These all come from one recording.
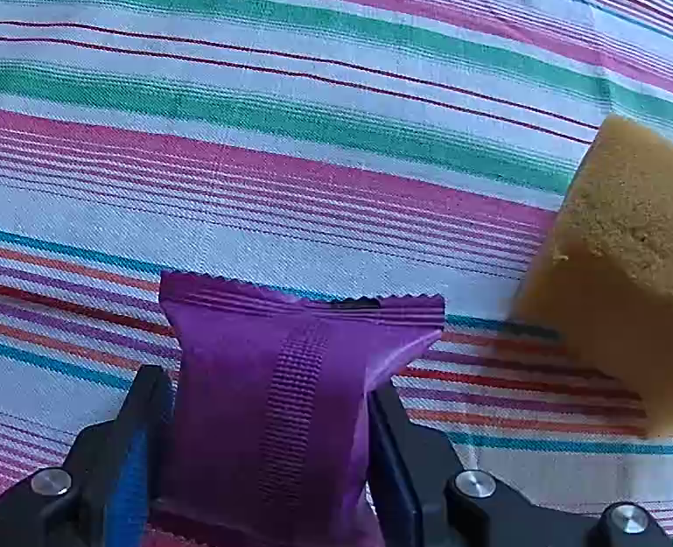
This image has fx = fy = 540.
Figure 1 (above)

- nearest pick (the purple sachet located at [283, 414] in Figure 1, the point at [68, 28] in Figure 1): the purple sachet located at [283, 414] in Figure 1
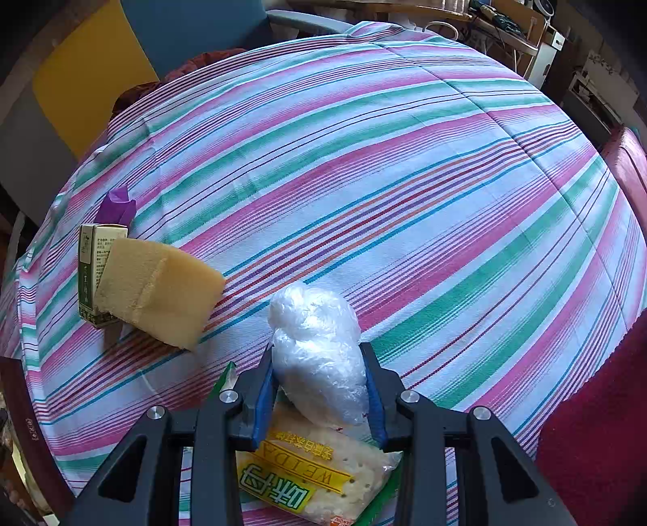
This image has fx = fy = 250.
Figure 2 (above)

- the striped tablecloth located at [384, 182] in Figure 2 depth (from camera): 16.4 centimetres
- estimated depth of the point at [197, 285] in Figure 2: 12.4 centimetres
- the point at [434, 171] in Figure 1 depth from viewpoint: 15.4 centimetres
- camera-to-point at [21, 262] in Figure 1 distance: 12.4 centimetres
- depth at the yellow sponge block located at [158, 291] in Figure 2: 11.2 centimetres
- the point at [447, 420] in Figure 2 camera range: 6.6 centimetres
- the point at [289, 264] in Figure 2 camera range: 15.5 centimetres
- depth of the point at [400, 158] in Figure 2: 17.0 centimetres
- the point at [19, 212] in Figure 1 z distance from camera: 12.8 centimetres
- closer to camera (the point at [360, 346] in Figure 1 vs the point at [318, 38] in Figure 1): the point at [360, 346] in Figure 1
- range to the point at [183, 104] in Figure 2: 23.7 centimetres
